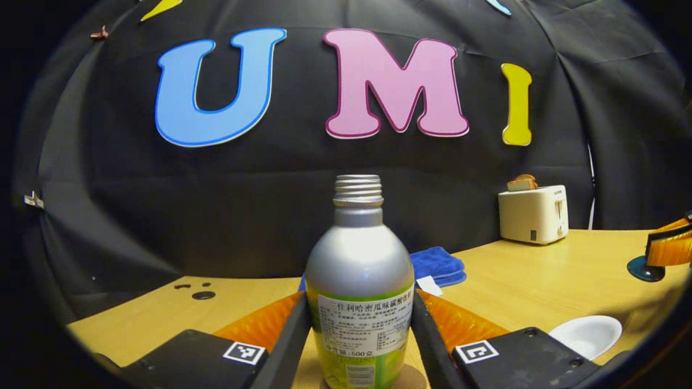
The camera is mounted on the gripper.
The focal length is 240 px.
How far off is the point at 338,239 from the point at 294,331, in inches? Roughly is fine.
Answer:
2
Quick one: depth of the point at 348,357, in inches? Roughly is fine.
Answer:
4
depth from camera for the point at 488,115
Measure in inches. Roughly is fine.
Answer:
20
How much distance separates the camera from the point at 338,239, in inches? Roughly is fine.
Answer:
4
